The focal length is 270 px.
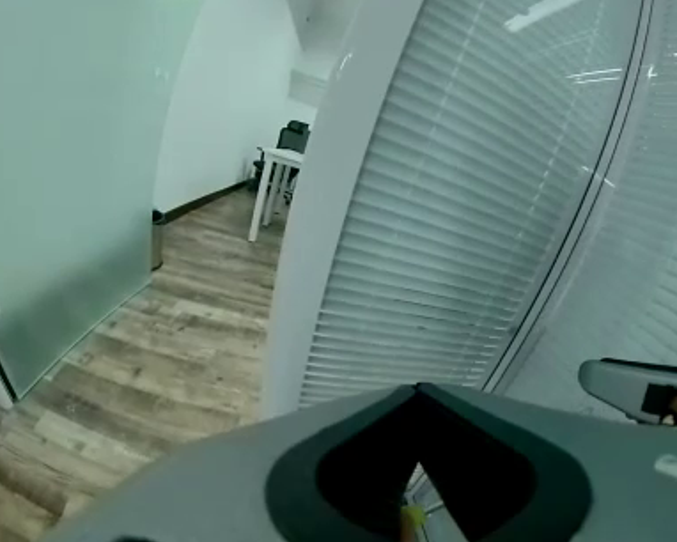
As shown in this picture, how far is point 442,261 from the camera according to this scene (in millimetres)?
405

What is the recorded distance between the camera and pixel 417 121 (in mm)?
316

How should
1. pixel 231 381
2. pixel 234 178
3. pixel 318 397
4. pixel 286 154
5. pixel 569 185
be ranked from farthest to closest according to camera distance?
pixel 234 178
pixel 286 154
pixel 231 381
pixel 318 397
pixel 569 185

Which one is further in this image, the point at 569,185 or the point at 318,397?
the point at 318,397

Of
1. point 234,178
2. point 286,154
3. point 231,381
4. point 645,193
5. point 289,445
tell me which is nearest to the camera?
point 289,445

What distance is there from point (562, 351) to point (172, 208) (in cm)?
276.2

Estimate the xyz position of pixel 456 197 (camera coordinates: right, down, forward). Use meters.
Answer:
(0.172, -0.111, 0.361)

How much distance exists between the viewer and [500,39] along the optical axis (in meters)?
0.259

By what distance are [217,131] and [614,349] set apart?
3239 mm

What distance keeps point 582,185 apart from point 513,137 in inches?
6.96

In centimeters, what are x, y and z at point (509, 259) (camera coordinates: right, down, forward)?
(29.9, -1.9, 40.9)

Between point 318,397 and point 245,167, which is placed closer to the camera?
point 318,397

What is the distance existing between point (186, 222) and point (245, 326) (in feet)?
4.830

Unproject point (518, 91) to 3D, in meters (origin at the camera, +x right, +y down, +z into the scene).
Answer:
(0.255, -0.275, 0.291)

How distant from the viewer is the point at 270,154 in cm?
206.1

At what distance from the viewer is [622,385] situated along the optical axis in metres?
0.104

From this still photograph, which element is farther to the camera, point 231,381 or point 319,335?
point 231,381

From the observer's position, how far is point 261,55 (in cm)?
267.6

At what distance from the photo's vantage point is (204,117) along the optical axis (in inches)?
88.80

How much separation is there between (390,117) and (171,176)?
7.832 ft

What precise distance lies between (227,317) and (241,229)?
1.344m

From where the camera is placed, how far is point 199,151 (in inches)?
94.00

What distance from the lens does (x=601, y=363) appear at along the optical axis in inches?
5.02
